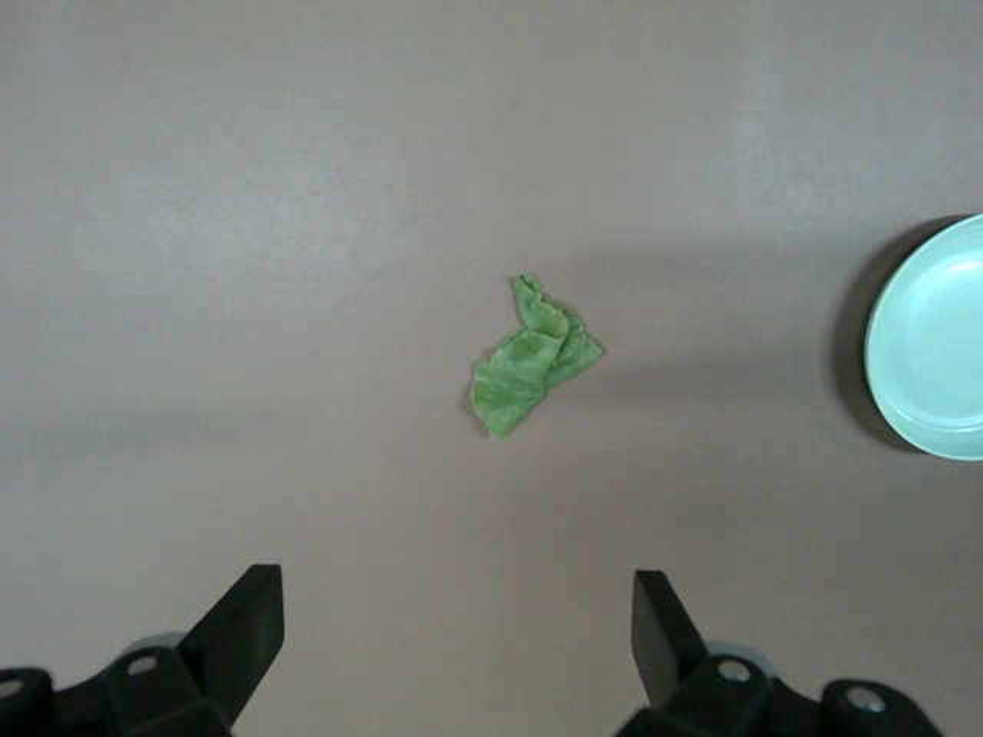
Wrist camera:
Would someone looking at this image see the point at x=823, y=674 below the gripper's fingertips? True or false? true
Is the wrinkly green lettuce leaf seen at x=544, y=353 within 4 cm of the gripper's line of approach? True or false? false
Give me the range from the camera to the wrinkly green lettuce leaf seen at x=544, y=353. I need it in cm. 46.1 cm
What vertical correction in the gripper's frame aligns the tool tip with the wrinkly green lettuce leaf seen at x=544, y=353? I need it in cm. up by 5.2 cm
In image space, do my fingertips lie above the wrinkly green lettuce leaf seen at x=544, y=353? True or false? false
